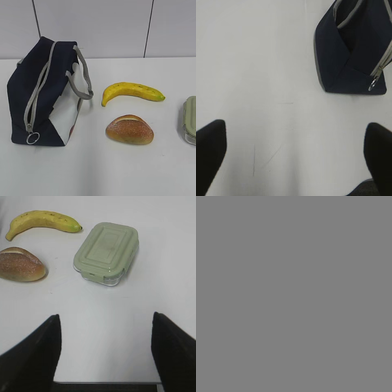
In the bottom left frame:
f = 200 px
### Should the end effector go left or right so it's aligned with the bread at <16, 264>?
left

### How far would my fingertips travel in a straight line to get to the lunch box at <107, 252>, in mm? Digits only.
279

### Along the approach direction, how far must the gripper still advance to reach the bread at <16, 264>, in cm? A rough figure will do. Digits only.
28

